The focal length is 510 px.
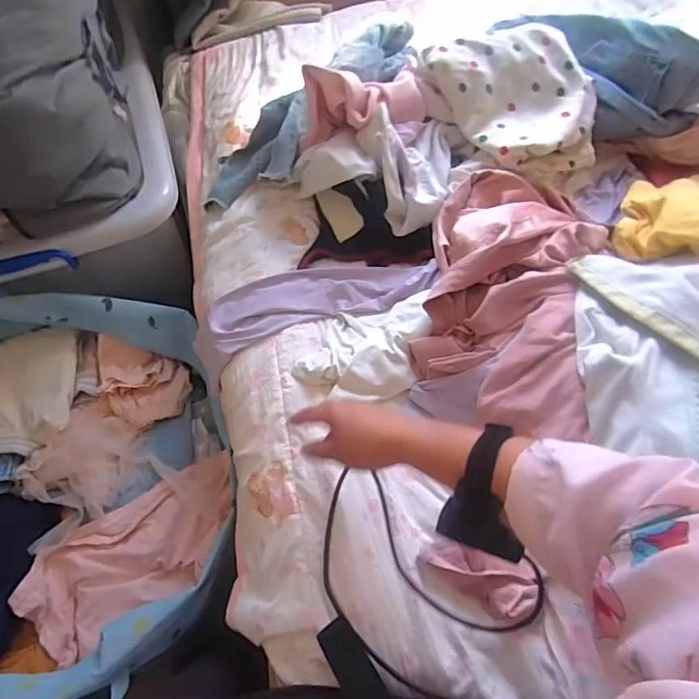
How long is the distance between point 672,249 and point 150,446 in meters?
0.798

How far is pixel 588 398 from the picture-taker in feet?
1.712

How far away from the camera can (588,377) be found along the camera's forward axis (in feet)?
1.714

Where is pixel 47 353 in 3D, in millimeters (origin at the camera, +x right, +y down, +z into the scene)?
(-522, 6, 886)

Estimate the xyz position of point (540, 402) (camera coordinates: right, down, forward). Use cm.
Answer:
(20.2, 5.6, 54.3)

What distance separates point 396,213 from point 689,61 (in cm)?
43.9

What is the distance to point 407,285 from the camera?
26.45 inches

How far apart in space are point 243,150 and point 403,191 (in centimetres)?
29.6

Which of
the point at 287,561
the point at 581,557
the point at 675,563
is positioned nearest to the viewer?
the point at 675,563

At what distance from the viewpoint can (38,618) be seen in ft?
2.305

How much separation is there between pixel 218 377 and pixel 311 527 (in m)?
0.247

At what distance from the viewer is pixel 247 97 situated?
0.909 metres

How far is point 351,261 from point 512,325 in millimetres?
248

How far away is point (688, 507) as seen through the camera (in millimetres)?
286

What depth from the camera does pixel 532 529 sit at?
34.5 cm

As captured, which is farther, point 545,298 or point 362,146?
point 362,146

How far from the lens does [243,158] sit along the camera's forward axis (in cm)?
81.8

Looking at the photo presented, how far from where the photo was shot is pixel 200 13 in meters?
1.028

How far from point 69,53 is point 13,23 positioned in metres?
0.093

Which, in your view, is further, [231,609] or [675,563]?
[231,609]

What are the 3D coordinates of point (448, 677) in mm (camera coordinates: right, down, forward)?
(93, 307, 479)

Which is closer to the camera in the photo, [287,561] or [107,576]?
[287,561]

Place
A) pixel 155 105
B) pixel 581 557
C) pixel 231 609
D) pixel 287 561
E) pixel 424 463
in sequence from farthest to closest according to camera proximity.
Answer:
1. pixel 155 105
2. pixel 231 609
3. pixel 287 561
4. pixel 424 463
5. pixel 581 557
